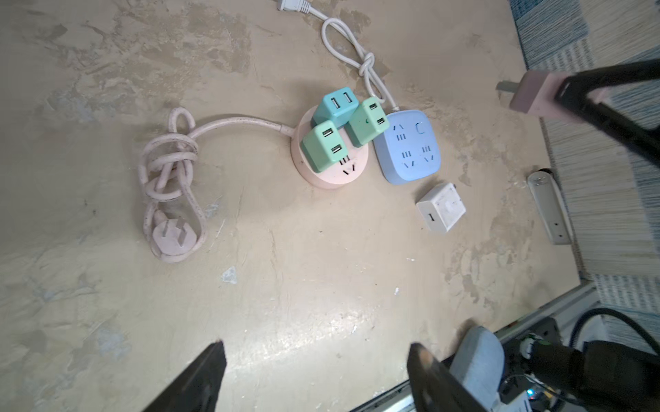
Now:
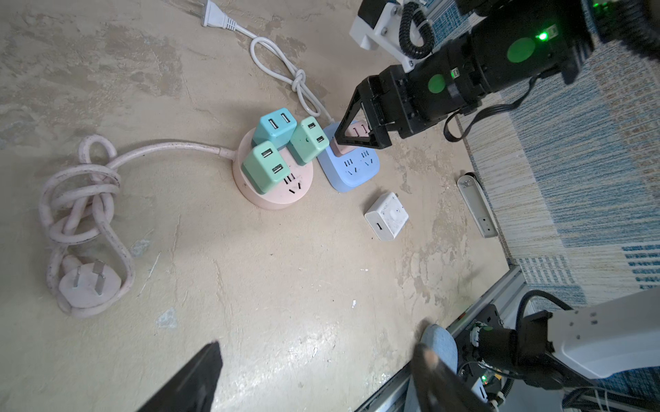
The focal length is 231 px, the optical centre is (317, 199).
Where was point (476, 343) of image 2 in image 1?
[528, 355]
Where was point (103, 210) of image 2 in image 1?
[185, 175]
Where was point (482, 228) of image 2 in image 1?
[552, 233]
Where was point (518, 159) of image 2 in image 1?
[614, 157]
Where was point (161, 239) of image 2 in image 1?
[227, 205]
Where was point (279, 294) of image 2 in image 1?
[325, 269]
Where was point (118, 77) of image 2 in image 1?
[198, 54]
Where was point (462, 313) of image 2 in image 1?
[514, 321]
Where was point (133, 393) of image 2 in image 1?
[201, 331]
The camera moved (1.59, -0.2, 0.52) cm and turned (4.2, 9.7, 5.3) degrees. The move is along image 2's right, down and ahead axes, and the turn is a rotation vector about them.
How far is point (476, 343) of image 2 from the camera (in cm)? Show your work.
Match in image 1: (528, 355)
Lens distortion: small, but non-square pixels can throw off triangulation
Depth ≈ 40.8 cm
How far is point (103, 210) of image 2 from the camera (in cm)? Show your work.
Match in image 1: (185, 175)
Lens distortion: small
With the camera's turn undone = (185, 175) rotated by (-4.2, -9.7, -5.3) degrees = (126, 206)
Shift in x = 126 - 103 = 23 px
Pixels from centre = 126 - 317 = -191 px
Depth = (focal length * move right - pixels from centre * move ahead) / shift = (231 * 1.59 - (-191) * 0.52) / 23 = (367.29 - (-99.32)) / 23 = 466.61 / 23 = 20.3 cm
